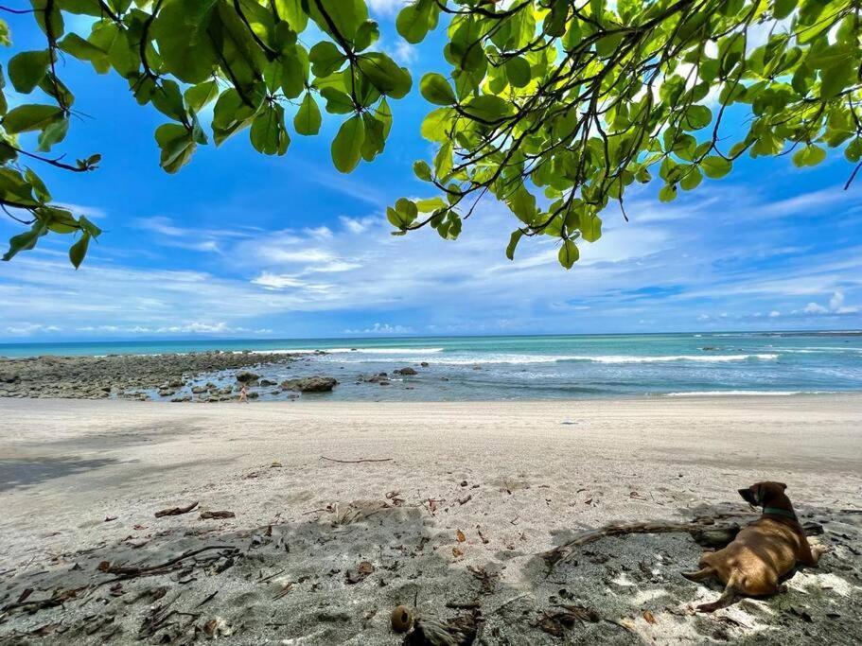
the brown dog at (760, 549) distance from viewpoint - 2.07m
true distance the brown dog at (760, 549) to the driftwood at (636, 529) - 0.59m
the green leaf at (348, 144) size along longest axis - 0.18m
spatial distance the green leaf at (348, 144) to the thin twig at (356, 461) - 3.59m
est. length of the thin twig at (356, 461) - 0.70m
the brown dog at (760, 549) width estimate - 0.30m
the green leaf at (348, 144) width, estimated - 0.09m
